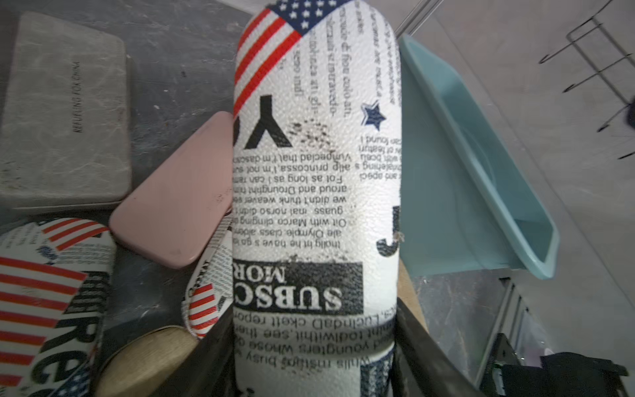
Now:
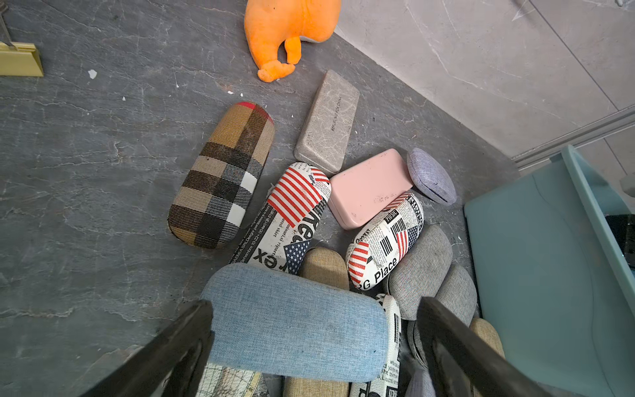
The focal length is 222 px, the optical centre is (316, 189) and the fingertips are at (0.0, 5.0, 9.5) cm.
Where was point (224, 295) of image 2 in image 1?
out of view
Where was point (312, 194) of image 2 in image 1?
[55, 284]
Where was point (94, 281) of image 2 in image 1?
out of view
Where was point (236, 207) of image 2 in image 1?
out of view
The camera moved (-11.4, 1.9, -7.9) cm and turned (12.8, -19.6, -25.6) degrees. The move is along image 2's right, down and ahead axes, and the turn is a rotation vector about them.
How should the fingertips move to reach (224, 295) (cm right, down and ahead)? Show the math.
Match in image 1: out of view, so can't triangulate
Depth by eye ~ 15.0 cm
Right of the camera ~ -6.2 cm
Down from the camera ~ 6.7 cm
Offset = (right, down, depth) - fingertips = (-6.2, 6.7, 15.0) - (0.0, 5.0, 9.5) = (-6.2, 1.7, 5.5) cm
Is that point where the fingertips would close? no
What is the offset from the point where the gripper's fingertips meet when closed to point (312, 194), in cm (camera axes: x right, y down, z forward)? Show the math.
Match in image 1: (55, 284)
Lens distortion: small
Without the rotation = (55, 284) rotated by (-12.8, 19.6, 25.6) degrees = (159, 225)
Shift in x = 159 - 312 = -153 px
Pixels from centre = 159 - 316 = -157 px
Depth = (focal length * move right - pixels from centre * move ahead) / shift = (222 * (-11.4) - (-157) * (-7.9)) / (-153) = (-2530.8 - 1240.3) / (-153) = -3771.1 / (-153) = 24.6 cm
Right of the camera = (x - centre x) * depth / focal length = (312 - 316) * 24.6 / 222 = -0.4 cm
Down from the camera = (y - centre y) * depth / focal length = (194 - 189) * 24.6 / 222 = 0.6 cm
Offset = (right, down, depth) - fingertips = (-0.4, 0.6, 24.6) - (0.0, 5.0, 9.5) = (-0.4, -4.4, 15.1) cm
Is that point where the fingertips would close? no
